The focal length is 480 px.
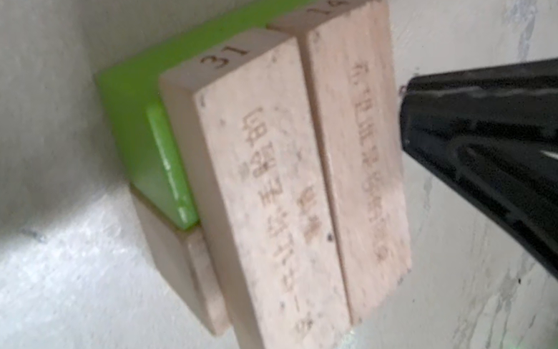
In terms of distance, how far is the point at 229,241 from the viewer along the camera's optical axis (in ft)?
0.326

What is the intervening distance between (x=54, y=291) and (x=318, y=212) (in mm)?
68

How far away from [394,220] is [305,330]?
3.4cm

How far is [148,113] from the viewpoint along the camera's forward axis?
0.306 ft

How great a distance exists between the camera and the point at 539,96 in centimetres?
10.6

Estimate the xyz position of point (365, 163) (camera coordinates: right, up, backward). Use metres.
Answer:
(0.020, 0.003, -0.116)

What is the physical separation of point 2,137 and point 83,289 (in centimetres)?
4.4

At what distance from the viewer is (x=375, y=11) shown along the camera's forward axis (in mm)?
103

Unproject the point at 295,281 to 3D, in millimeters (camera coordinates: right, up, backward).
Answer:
(3, -20, -112)

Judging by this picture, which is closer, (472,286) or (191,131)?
(191,131)

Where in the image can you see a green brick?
(135, 100)

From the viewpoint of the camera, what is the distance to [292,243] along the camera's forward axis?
108 millimetres

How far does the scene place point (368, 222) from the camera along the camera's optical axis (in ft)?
0.406

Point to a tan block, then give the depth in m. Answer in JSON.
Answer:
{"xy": [180, 272], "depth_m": 0.121}

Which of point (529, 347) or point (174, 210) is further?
point (529, 347)

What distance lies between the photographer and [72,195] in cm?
11.8

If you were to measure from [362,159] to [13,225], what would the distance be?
8.1 cm

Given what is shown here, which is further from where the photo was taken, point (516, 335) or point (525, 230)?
point (516, 335)

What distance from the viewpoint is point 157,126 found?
9.4 centimetres
